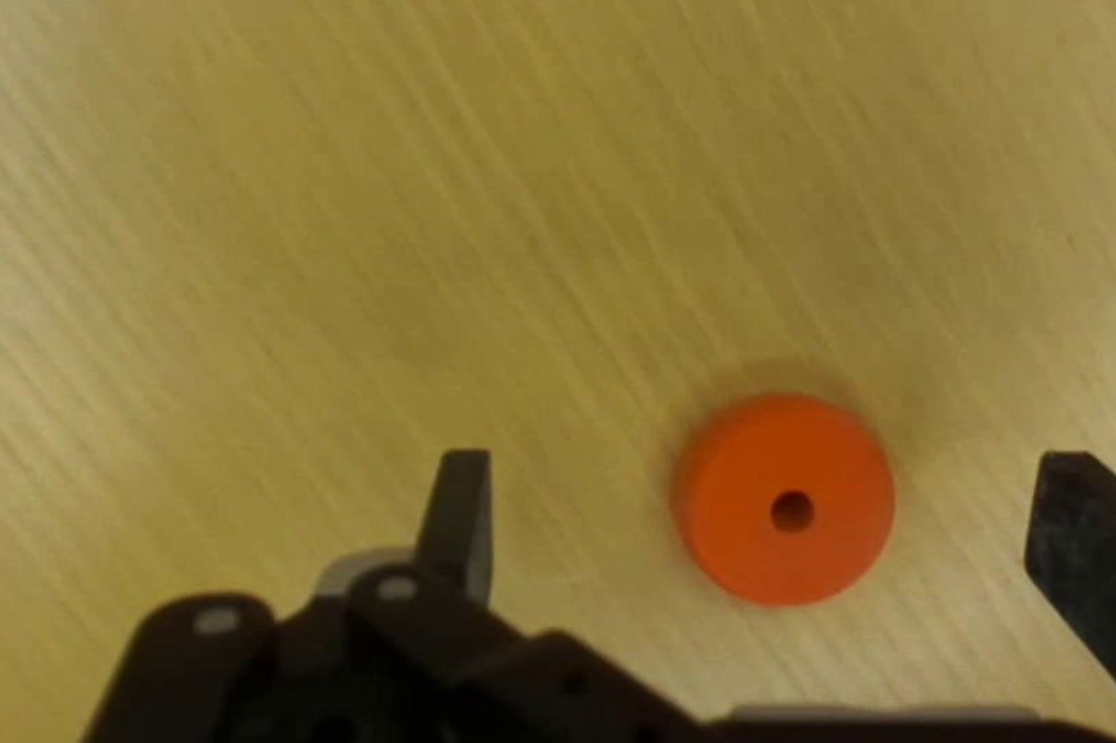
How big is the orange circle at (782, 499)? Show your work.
Real span ≈ 3.8 cm
Endpoints: (669, 499), (895, 499)
Span in the image = 895 - 669 = 226 px
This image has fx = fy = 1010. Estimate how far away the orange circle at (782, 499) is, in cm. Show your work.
Depth = focal length × real span / span in the image = 1010 × 3.8 / 226 = 17.0 cm
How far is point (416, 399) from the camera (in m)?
0.173
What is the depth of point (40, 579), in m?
0.177
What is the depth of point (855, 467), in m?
0.171
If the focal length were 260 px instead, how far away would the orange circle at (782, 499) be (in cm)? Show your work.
Depth = focal length × real span / span in the image = 260 × 3.8 / 226 = 4.4 cm
